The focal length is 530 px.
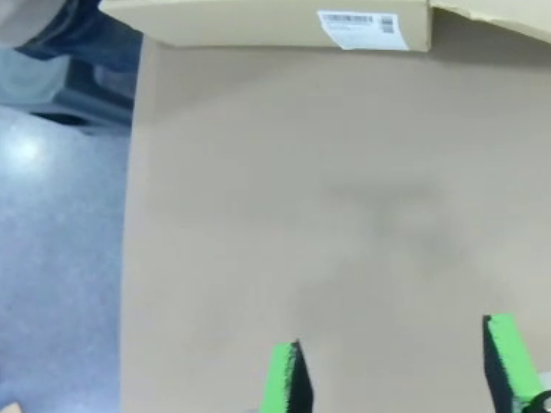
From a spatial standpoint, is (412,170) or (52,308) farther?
(52,308)

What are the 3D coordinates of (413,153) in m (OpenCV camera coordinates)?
(0.103, -0.041, 0.387)

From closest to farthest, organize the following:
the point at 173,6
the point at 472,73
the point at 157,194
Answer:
the point at 173,6
the point at 472,73
the point at 157,194

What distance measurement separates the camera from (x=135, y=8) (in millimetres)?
328

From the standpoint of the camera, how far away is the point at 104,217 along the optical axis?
1.494 m

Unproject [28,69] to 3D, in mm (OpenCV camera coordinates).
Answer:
(-553, -308, 1075)

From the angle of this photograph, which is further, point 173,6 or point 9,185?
point 9,185

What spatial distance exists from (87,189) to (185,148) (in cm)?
117.7

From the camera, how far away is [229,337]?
431 millimetres

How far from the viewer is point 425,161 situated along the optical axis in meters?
0.385

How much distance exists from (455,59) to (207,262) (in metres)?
0.256

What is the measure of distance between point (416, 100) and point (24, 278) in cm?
155.4

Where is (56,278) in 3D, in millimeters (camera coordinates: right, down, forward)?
(-687, 216, 1552)

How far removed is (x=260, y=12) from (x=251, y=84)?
0.325ft

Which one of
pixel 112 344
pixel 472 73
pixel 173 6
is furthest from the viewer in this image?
pixel 112 344

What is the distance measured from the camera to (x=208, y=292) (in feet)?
1.429

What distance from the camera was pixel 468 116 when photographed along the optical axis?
0.375 m

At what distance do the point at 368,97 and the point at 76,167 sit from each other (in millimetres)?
1311

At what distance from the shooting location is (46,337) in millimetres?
1575

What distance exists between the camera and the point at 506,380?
10.6 centimetres

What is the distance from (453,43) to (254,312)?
26.5cm

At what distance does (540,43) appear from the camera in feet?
1.174

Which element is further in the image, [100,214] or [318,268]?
[100,214]
